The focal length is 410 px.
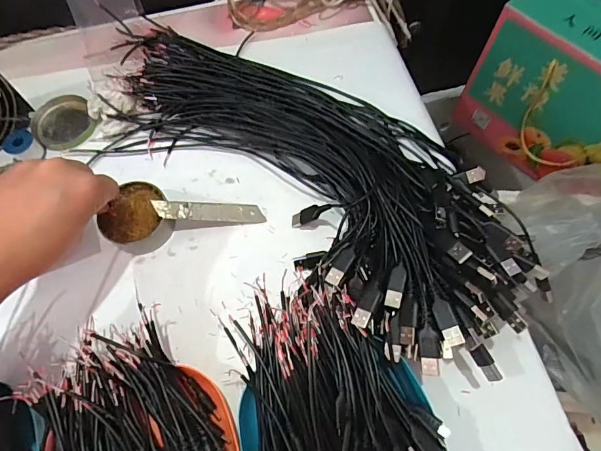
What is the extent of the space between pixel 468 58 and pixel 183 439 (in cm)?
72.9

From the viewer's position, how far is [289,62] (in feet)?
1.55

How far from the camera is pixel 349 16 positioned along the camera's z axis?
501mm

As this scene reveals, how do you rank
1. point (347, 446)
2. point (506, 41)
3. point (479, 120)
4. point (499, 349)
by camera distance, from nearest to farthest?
point (347, 446)
point (499, 349)
point (506, 41)
point (479, 120)

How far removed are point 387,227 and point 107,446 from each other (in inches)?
10.31

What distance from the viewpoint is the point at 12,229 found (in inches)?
10.14

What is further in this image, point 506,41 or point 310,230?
point 506,41

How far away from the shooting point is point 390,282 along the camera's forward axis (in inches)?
12.70

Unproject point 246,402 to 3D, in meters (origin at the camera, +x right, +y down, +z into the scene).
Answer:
(-0.041, 0.132, 0.302)

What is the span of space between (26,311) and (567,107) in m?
0.71

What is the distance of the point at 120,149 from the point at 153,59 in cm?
11.1

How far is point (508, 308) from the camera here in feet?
0.97

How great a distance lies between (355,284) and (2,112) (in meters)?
0.40

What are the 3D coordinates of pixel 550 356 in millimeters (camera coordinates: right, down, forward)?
(264, 139, 428)

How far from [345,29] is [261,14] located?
106mm

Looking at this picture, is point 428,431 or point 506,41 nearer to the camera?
point 428,431

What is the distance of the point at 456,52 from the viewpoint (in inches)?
28.93

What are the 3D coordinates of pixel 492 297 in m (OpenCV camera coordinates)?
(0.143, 0.054, 0.303)

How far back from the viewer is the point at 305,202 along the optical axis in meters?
0.40

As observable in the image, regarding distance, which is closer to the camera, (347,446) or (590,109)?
(347,446)

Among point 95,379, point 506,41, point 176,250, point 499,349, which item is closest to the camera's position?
point 95,379

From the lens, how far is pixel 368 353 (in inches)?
11.95

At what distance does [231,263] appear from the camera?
14.98 inches
